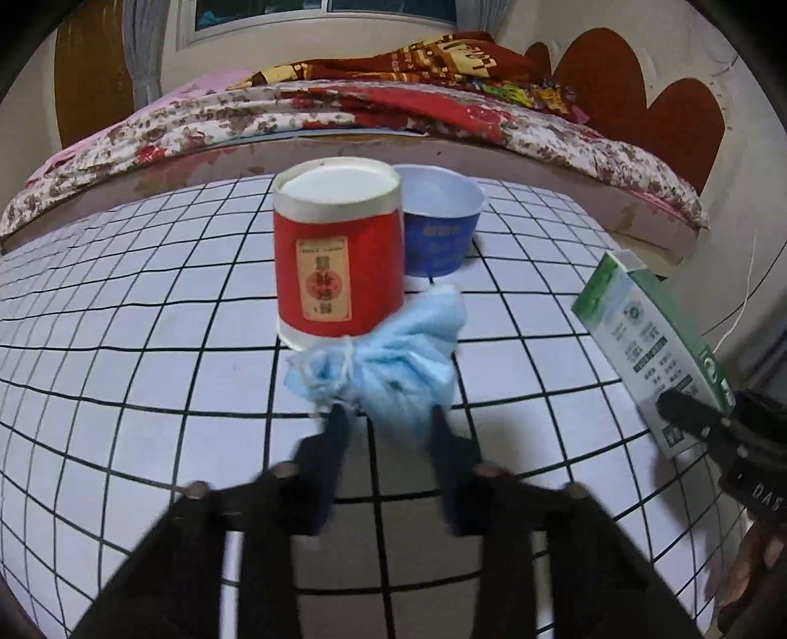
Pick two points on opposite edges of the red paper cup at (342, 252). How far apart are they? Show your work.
Actual size ≈ 5.3 cm
Endpoints: (275, 255), (403, 250)
Size in the image = √((403 - 275)² + (255 - 250)²) = 128 px
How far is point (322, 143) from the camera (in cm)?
32.1
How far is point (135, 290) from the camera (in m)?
0.166
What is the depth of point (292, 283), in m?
0.118
